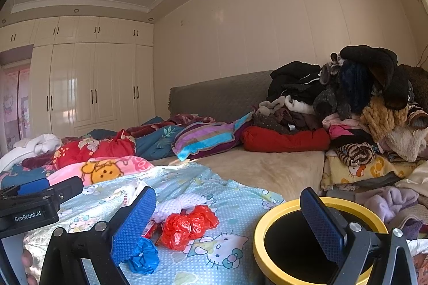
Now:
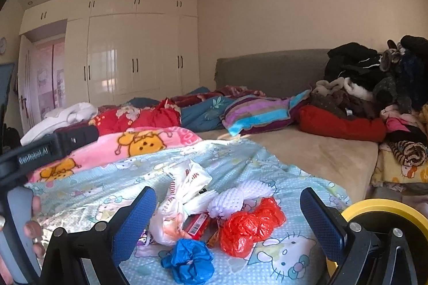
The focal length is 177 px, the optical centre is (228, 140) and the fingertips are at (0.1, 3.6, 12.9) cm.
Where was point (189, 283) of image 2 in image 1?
[141, 270]
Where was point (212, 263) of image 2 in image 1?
[157, 255]
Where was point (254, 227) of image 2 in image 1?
[187, 226]
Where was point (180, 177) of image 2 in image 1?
[131, 192]
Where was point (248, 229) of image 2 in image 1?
[182, 227]
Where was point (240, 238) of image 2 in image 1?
[175, 233]
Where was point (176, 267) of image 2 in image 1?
[130, 258]
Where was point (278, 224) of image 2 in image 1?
[212, 226]
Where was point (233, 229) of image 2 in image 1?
[170, 227]
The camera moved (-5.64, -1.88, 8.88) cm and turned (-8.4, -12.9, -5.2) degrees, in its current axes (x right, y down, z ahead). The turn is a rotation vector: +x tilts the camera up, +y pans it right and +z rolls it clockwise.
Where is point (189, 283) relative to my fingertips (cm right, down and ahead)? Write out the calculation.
In image 1: (141, 270)
Lens distortion: large, but it has little effect on this depth
Without the rotation = (141, 270) rotated by (8.4, 12.9, 5.2) degrees = (183, 220)
Shift in y = 220 − 283 = -63 px
Pixels from centre = 220 − 140 = 80 px
Depth = (focal length × move down − pixels from centre × move ahead) / shift = (177 × (-1.88) − 80 × 8.88) / (-63) = (-332.76 − 710.4) / (-63) = -1043.16 / (-63) = 16.6 cm
Right of the camera ≈ -5.0 cm
Down from the camera ≈ 18.3 cm
Offset = (right, down, depth) − fingertips = (-5.0, 18.3, 16.6) − (0.1, 3.6, 12.9) = (-5.1, 14.7, 3.7) cm
Between the fingers? no
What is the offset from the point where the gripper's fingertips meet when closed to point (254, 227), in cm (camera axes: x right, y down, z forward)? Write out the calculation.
In image 1: (187, 226)
Lens distortion: large, but it has little effect on this depth
Without the rotation = (187, 226) rotated by (8.4, 12.9, 5.2) degrees = (223, 192)
Shift in y = 192 − 227 = -35 px
Pixels from centre = 192 − 140 = 52 px
Depth = (focal length × move down − pixels from centre × move ahead) / shift = (177 × (-1.88) − 52 × 8.88) / (-35) = (-332.76 − 461.76) / (-35) = -794.52 / (-35) = 22.7 cm
Right of the camera ≈ 3.7 cm
Down from the camera ≈ 12.5 cm
Offset = (right, down, depth) − fingertips = (3.7, 12.5, 22.7) − (0.1, 3.6, 12.9) = (3.6, 8.9, 9.8) cm
Between the fingers? no
